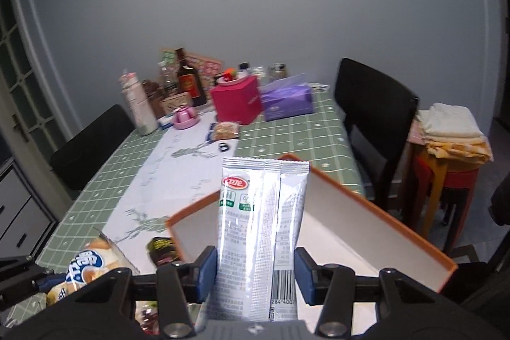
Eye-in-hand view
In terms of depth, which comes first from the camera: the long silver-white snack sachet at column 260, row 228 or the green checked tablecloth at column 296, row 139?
long silver-white snack sachet
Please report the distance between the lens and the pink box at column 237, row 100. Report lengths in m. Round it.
0.74
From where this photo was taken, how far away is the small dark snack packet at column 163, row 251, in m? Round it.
0.43
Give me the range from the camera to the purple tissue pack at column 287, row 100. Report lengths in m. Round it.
0.73
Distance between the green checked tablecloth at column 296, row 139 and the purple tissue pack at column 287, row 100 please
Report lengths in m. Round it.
0.15
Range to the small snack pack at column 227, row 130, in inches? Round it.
29
